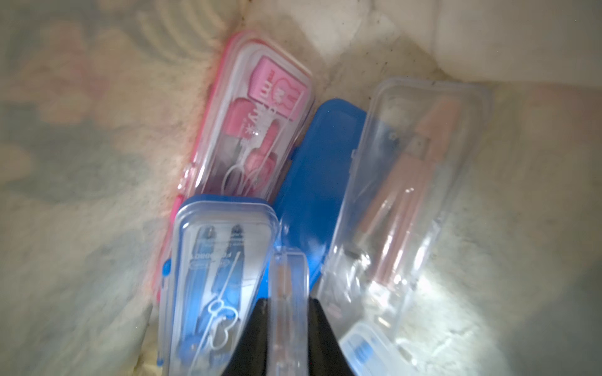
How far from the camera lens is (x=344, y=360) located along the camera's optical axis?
61 millimetres

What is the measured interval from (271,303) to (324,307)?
3.15 inches

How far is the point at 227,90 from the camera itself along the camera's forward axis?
0.10 m

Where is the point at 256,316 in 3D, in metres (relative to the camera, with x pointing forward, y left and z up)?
(0.080, 0.013, -0.045)

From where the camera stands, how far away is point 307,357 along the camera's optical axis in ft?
0.24

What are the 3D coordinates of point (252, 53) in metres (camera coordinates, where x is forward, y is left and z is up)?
(0.096, 0.018, 0.058)

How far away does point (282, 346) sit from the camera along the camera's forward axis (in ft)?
0.25

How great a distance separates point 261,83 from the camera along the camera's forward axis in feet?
0.34

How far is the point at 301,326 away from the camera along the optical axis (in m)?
0.08

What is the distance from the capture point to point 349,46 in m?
0.11

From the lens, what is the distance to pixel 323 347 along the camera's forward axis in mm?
67

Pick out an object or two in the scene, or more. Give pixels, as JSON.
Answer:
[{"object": "blue-rimmed clear case", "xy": [215, 276]}, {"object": "solid blue lid", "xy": [319, 182]}, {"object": "pink-edged case", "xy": [257, 113]}]
